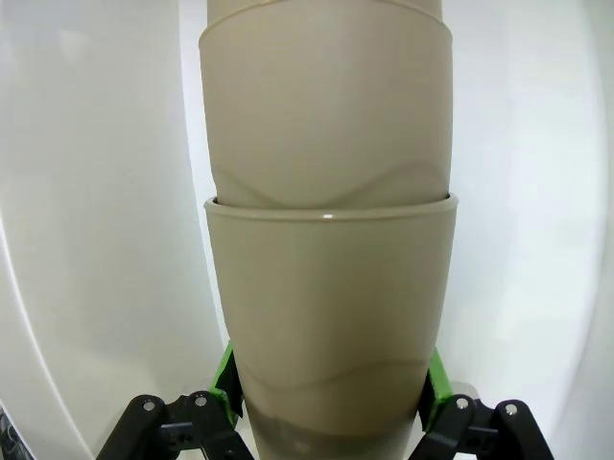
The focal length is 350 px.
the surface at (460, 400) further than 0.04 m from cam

Yes

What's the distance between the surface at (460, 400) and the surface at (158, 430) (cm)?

About 8.9 cm apart.

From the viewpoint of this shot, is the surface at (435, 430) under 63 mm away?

No

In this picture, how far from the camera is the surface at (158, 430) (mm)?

Roughly 81 mm.

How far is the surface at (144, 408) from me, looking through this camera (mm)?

Somewhere near 84 mm.

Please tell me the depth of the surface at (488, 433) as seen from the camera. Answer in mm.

The camera is 80 mm from the surface at (488, 433).

